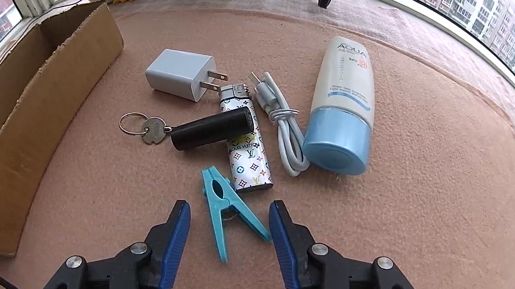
Before I do anything, I need to know how wide the black cylinder is. In m, please.
=> ~0.016 m
The teal clothespin — depth? In m, please.
=> ~0.119 m
Nearer to camera: the white charger, or the sunscreen tube seen at [340, 127]?
=> the sunscreen tube
